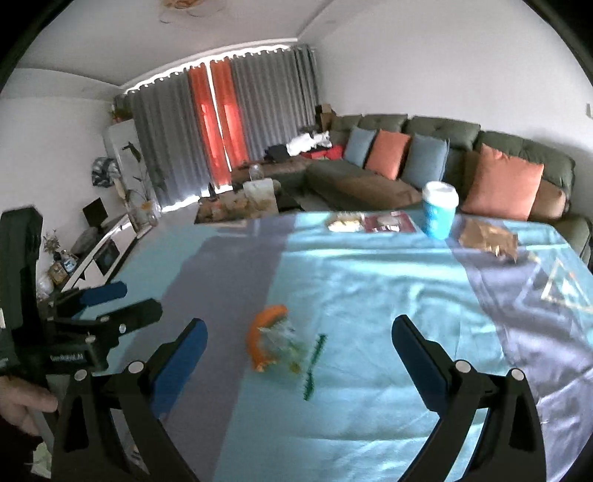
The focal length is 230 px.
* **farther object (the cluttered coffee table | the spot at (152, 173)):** The spot at (152, 173).
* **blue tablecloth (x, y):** (371, 281)
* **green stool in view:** No.
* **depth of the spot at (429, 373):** 7cm.
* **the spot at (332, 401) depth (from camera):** 15cm.
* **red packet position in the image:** (389, 222)
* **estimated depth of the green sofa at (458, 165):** 110cm.
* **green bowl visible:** No.
